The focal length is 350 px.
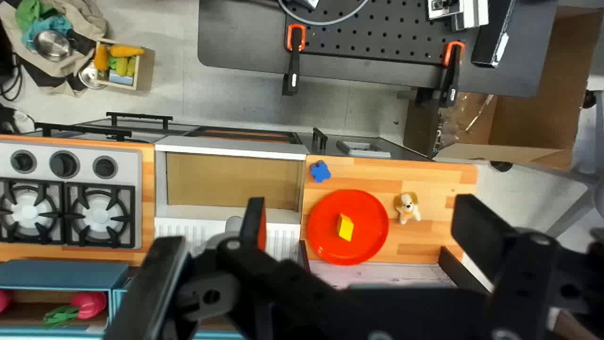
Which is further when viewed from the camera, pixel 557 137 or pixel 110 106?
pixel 110 106

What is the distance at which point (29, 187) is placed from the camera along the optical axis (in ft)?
2.353

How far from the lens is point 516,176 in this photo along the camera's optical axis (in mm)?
1467

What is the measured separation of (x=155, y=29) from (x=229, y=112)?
38.0cm

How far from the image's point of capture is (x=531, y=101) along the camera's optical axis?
1178 millimetres

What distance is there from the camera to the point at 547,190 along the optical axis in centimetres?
149.1

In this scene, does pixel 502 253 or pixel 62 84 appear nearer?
pixel 502 253

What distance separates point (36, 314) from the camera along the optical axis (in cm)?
65.0

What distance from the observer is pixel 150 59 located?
3.932ft

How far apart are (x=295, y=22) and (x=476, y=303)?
1.986 ft

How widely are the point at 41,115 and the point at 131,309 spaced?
58.88 inches

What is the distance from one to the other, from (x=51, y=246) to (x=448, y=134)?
4.225ft

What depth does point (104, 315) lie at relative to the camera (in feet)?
2.255

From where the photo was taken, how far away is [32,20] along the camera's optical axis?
3.500ft

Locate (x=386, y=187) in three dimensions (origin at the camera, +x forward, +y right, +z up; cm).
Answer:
(76.5, 18.8, -3.8)

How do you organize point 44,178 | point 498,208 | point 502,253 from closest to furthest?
point 502,253, point 44,178, point 498,208

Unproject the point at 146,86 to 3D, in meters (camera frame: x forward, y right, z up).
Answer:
(1.214, -0.545, 0.294)

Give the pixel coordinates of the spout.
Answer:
[233,224]
